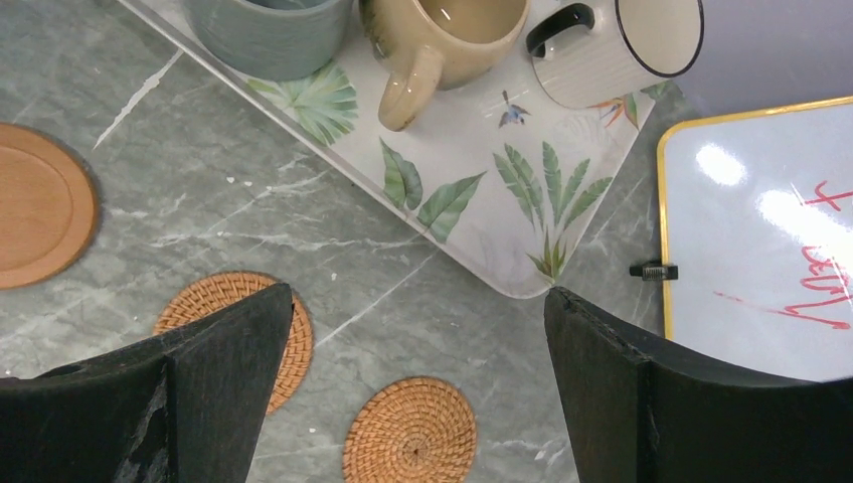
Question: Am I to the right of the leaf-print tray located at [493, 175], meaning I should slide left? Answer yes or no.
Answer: no

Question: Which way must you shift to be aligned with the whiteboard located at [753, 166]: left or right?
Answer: right

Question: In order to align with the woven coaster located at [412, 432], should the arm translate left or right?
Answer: left

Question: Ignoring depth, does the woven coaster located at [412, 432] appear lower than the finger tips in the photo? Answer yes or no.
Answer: yes

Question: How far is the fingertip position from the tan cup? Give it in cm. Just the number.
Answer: 15.8

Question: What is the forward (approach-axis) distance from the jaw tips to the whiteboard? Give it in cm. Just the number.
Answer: 20.7

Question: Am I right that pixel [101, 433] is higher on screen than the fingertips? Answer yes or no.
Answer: no

